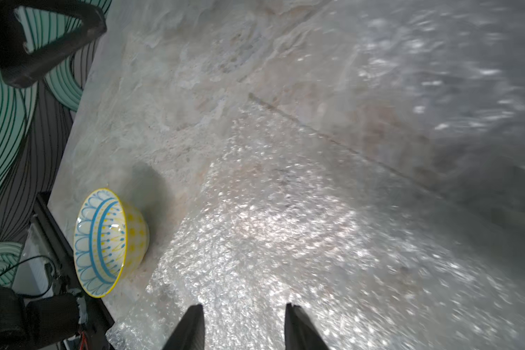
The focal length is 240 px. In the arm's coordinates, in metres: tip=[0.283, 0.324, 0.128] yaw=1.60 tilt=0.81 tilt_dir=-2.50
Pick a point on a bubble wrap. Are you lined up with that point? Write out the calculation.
Bubble wrap: at (435, 304)
Where the gripper would land if lowered straight down: (312, 274)
Gap right in the image: about 0.079 m
Gap up in the image: about -0.011 m
Image right, in the arm's axes = (cos(yaw), sin(yaw)) = (cos(1.60), sin(1.60)) = (-0.029, 1.000)
Image up, in the arm's axes = (-sin(yaw), cos(yaw)) = (-1.000, -0.029)
Move = gap right * image right + gap up * image up = 0.079 * (-0.029, 1.000) + (-0.011) * (-1.000, -0.029) = (0.009, 0.079) m
Goal = tip + move = (0.283, 0.324) + (0.009, 0.079) = (0.292, 0.403) m
Length of the move = sqrt(0.009^2 + 0.079^2) = 0.080 m
Lined up (within 0.02 m)? 0.080 >= 0.02, so no
